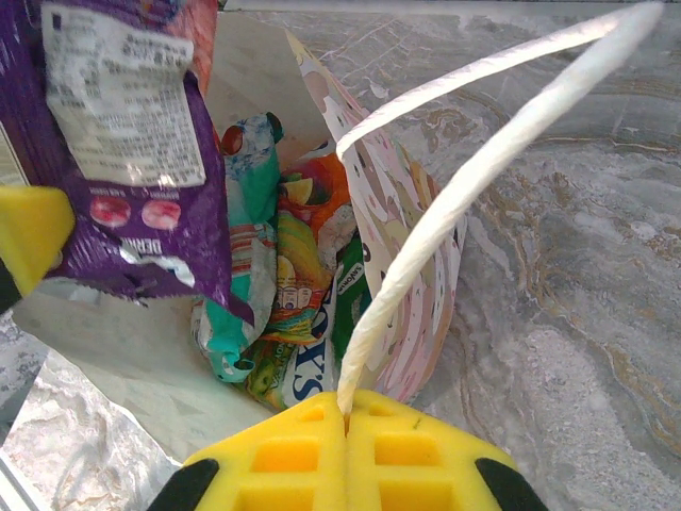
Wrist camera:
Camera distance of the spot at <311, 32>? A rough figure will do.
Roughly 53cm.
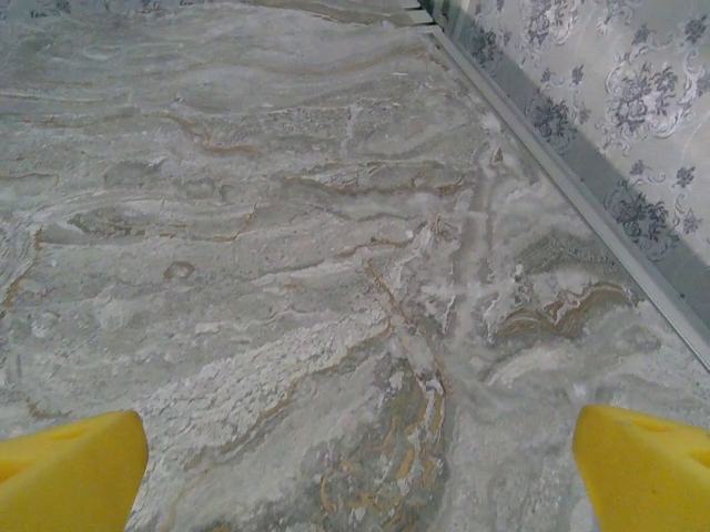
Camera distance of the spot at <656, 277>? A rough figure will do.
Roughly 25cm.
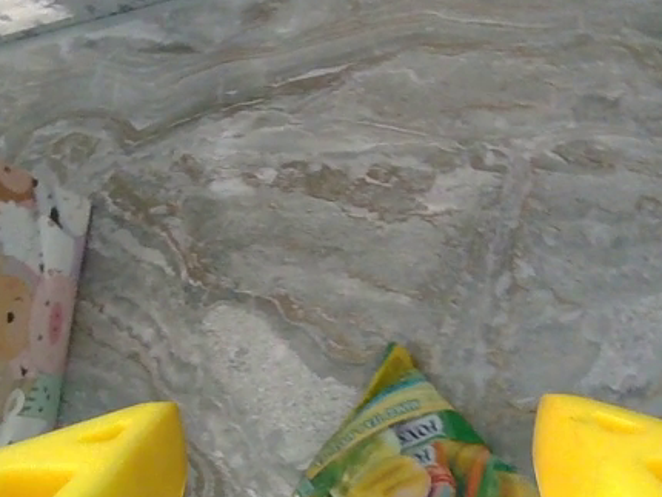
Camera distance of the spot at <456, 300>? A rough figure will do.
Roughly 39cm.
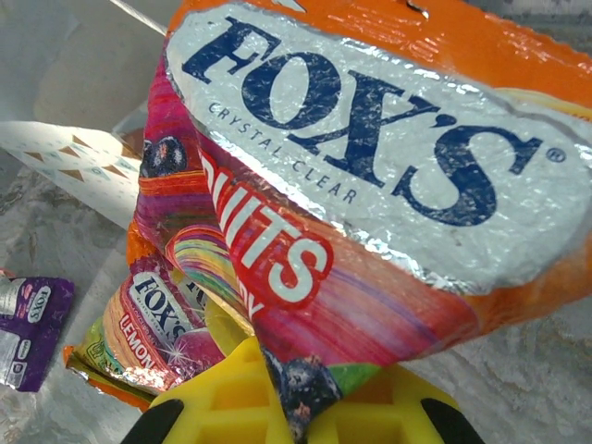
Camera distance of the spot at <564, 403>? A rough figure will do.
Roughly 31cm.
